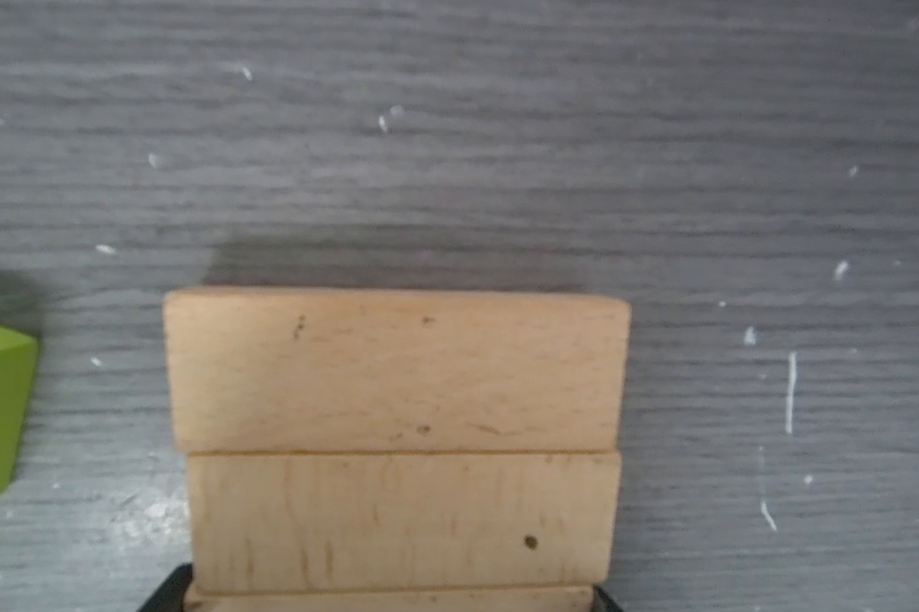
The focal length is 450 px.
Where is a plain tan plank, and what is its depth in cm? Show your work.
Pixel: (295, 369)
Opposite edges: (169, 370), (624, 368)
Size in pixels = √((624 − 169)² + (370 − 368)²) = 455 px
True size ≈ 7.3 cm
Distance = focal length × true size ÷ size in pixels = 450 × 7.3 ÷ 455 = 7.2 cm
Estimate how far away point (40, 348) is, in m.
0.08
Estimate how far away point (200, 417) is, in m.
0.07
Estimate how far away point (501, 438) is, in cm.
7.6
